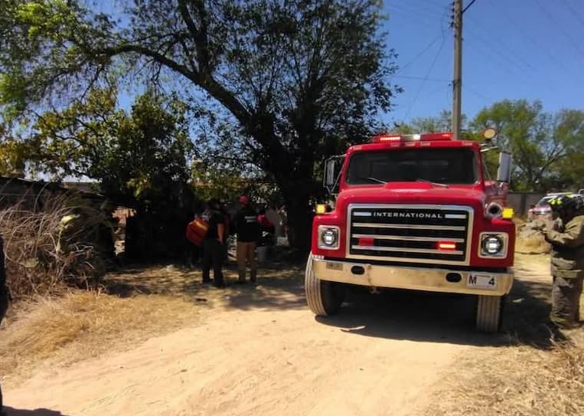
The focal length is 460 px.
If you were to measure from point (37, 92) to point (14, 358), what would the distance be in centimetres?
789

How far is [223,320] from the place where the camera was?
20.7 ft

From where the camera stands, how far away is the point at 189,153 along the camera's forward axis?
12.6 m

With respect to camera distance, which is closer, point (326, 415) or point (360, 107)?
point (326, 415)

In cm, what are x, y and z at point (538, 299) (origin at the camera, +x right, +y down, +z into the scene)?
(408, 151, 757)

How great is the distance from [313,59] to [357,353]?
938 cm

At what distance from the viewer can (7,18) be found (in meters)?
9.58

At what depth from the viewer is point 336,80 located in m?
12.6

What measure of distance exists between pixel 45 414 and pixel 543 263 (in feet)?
39.9

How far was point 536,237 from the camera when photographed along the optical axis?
1652cm

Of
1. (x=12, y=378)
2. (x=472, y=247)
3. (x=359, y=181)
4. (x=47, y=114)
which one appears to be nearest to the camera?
(x=12, y=378)

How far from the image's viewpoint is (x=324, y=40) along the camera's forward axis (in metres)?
12.4

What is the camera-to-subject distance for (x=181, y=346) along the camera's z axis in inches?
202

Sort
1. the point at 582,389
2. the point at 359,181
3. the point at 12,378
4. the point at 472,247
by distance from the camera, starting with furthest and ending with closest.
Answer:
the point at 359,181 > the point at 472,247 > the point at 12,378 > the point at 582,389

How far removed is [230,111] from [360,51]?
3.89 metres

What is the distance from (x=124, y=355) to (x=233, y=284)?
4.24m

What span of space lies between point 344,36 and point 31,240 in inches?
358

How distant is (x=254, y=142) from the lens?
1293cm

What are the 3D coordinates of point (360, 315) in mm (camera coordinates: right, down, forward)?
(981, 1544, 6575)

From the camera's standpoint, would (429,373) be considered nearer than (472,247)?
Yes

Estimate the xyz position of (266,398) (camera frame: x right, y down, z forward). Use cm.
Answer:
(-21, 161, 384)

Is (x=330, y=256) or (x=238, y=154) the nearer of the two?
(x=330, y=256)

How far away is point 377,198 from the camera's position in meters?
5.55
